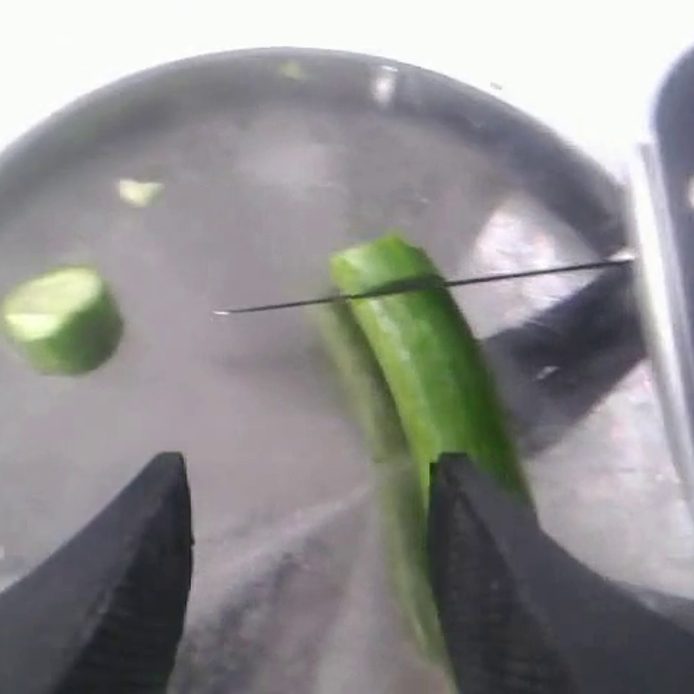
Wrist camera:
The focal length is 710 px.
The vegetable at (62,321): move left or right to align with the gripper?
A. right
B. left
A
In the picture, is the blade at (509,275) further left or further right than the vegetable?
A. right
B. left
A
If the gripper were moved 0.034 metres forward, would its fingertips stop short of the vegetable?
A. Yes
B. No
A
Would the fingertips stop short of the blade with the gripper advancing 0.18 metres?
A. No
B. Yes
A
